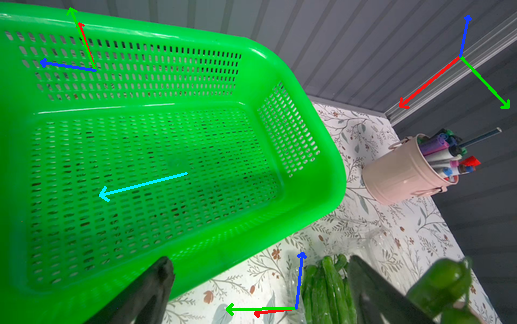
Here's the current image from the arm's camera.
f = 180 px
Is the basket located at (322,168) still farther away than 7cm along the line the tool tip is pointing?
Yes.
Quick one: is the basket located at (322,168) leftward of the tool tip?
No.
